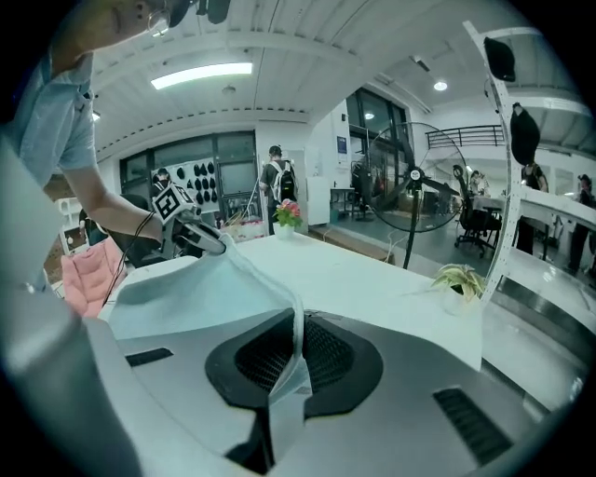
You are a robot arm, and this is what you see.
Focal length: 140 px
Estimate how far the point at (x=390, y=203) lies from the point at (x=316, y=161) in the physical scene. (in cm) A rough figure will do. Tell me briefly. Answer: Between the point at (x=316, y=161) and the point at (x=390, y=203), the distance is 249 cm.
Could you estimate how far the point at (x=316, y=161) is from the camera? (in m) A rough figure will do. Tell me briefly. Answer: From the viewpoint of this photo, the point at (x=316, y=161) is 2.91 m away.
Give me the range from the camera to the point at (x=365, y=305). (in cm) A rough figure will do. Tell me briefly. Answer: The estimated depth of the point at (x=365, y=305) from the camera is 21 cm.
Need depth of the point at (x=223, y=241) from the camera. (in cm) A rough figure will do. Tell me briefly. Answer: The point at (x=223, y=241) lies at roughly 30 cm from the camera.
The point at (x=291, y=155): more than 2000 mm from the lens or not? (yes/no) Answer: yes
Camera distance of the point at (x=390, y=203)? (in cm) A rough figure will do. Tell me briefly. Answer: Looking through the camera, the point at (x=390, y=203) is about 94 cm away.
